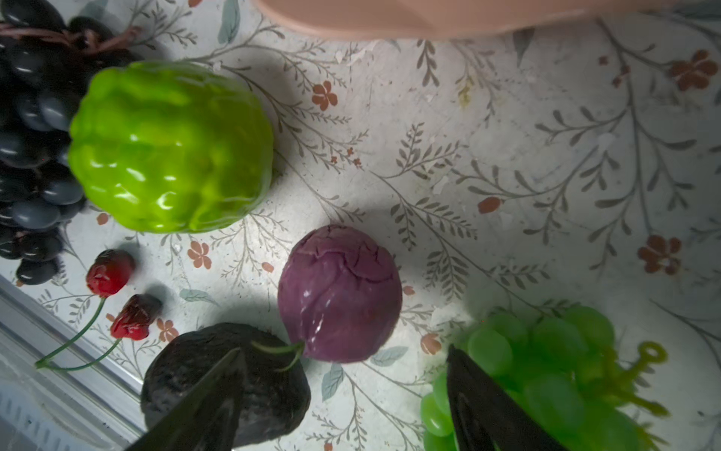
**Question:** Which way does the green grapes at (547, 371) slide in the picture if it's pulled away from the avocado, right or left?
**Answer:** right

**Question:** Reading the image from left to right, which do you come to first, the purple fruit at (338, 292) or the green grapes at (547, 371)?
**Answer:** the purple fruit

